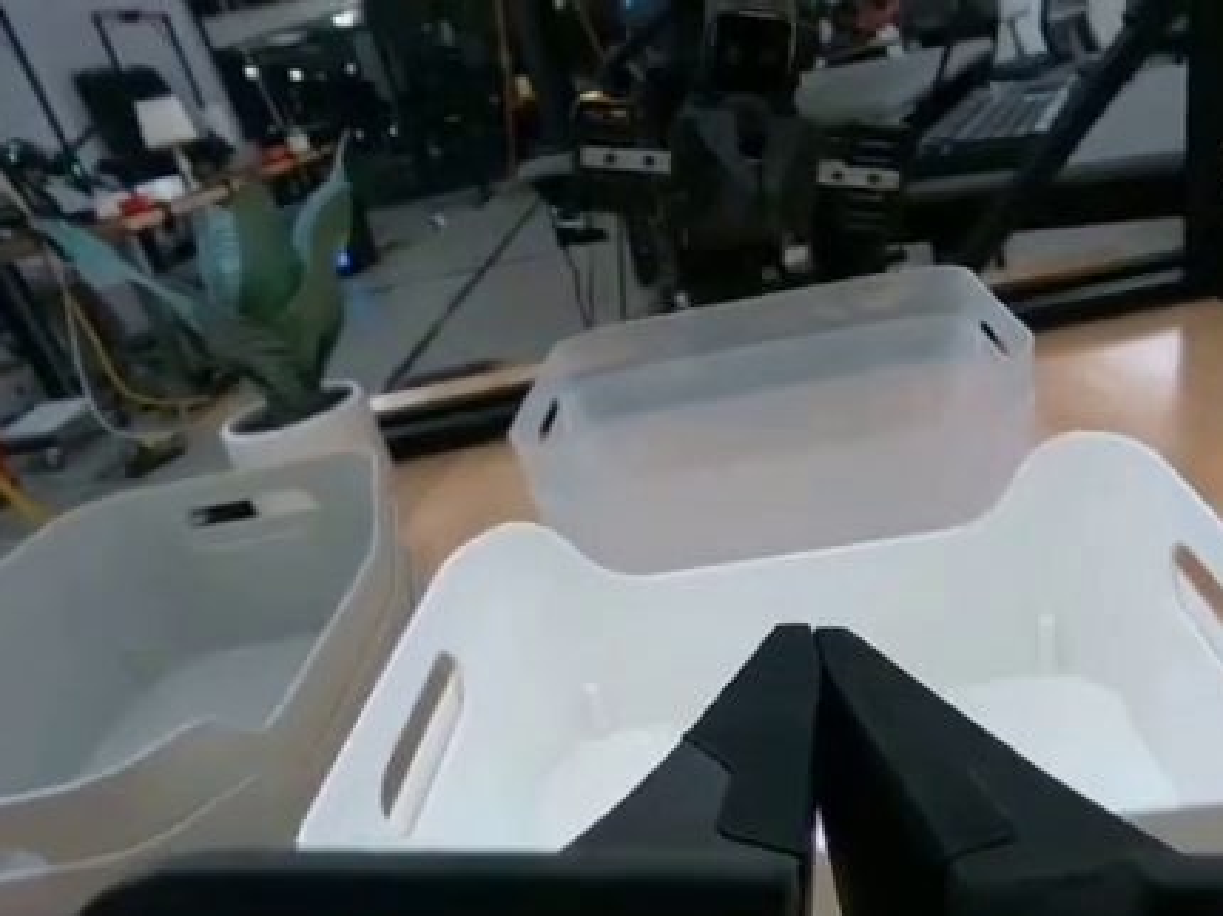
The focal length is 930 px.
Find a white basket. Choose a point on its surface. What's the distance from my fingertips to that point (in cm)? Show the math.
Where the fingertips would meet: pixel (809, 682), depth ≈ 11.0 cm
White basket: pixel (783, 374), depth ≈ 43.6 cm
Ahead = object depth − fingertip depth = 43.6 − 11.0 = 32.6 cm
Right of the fingertips ≈ 1.8 cm
Down from the fingertips ≈ -8.8 cm
Distance = √(ahead² + right² + down²) = √(32.6² + 1.8² + (-8.8)²) = 33.8 cm
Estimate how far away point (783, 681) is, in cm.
9.1
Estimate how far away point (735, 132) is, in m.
0.47
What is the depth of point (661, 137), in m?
0.48
